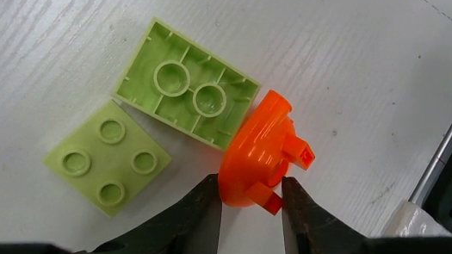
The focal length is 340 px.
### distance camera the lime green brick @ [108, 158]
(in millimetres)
119mm

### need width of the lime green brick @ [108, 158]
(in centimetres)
3.0cm

